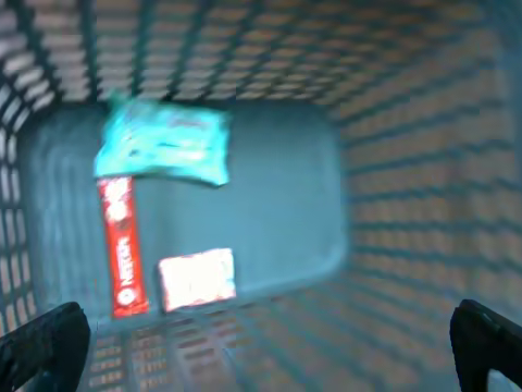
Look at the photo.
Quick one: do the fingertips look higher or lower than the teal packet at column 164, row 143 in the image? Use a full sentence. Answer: The fingertips are lower in the image.
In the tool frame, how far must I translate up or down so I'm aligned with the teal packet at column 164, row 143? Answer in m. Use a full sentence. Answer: The TCP, moving up or down in gripper coordinates to center on the teal packet at column 164, row 143, needs to go 0.035 metres down.
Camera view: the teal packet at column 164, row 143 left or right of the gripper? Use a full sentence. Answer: With respect to the fingers, the teal packet at column 164, row 143 is located on the left.
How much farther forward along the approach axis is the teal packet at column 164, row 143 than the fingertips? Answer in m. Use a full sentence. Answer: Depth-wise, along the approach, the teal packet at column 164, row 143 lies in front of the fingers by 0.267 metres.
